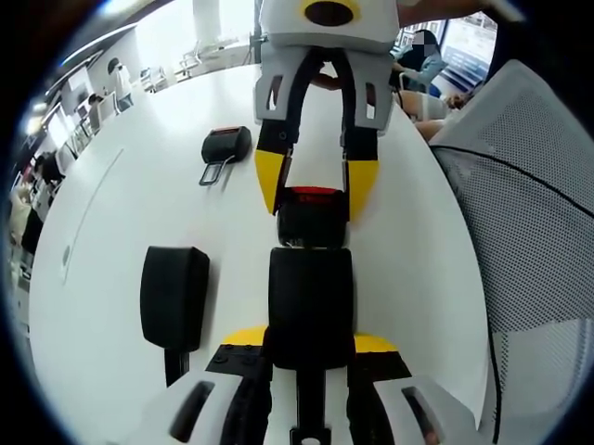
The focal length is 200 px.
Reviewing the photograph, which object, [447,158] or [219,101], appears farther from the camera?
[219,101]

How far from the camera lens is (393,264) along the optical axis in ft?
0.480

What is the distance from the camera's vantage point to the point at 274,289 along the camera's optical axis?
10.8cm

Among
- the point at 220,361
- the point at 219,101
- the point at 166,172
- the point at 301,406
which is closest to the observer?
the point at 220,361

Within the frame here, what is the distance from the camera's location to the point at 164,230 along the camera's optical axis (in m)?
0.154

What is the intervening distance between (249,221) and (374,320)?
0.126m

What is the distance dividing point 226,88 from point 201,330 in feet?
1.483

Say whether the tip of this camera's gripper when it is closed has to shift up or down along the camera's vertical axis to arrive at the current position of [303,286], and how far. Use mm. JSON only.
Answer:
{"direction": "up", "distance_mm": 31}

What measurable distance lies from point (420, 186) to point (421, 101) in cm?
105.5

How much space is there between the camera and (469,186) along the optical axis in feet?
0.556

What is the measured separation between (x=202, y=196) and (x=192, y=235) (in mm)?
43

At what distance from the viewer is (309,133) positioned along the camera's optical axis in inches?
8.61

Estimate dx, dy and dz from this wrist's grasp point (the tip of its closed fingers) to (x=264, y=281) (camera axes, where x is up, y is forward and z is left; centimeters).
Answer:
(2.7, 2.3, 3.3)

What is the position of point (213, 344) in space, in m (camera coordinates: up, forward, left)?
(-0.076, 0.115, 0.066)

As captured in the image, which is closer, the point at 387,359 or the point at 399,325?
the point at 387,359

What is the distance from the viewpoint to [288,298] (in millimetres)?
106

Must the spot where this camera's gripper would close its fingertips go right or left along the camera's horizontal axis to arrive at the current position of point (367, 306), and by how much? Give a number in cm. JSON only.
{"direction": "right", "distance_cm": 4.1}

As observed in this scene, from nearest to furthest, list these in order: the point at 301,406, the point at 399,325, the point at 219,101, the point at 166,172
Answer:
the point at 301,406 < the point at 399,325 < the point at 166,172 < the point at 219,101

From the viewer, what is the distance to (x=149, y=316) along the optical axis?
0.097 metres

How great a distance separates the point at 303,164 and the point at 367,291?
0.136 meters

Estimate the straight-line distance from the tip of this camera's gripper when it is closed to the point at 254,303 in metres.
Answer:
0.044

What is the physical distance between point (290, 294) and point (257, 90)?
141 mm

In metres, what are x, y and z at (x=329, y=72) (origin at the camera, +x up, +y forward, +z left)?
(0.413, 0.359, -0.058)

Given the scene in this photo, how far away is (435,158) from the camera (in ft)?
0.703

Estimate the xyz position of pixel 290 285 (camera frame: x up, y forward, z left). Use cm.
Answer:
(-2.7, 10.9, 0.8)

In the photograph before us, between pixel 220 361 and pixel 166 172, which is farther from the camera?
pixel 166 172

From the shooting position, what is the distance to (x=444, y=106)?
2.214 ft
